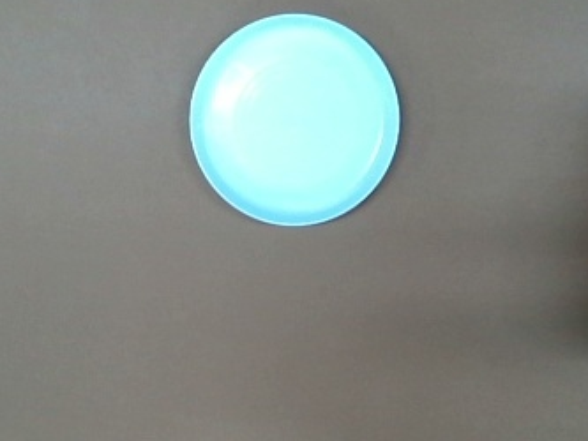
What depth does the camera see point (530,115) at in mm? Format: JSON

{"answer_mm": 614}

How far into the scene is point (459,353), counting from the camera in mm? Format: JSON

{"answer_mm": 643}

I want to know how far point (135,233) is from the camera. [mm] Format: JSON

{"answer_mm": 642}

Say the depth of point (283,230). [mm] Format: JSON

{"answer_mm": 636}

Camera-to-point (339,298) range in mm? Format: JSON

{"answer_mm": 642}

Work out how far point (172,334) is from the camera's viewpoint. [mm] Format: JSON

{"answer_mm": 653}

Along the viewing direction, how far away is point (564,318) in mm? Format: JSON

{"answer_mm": 635}

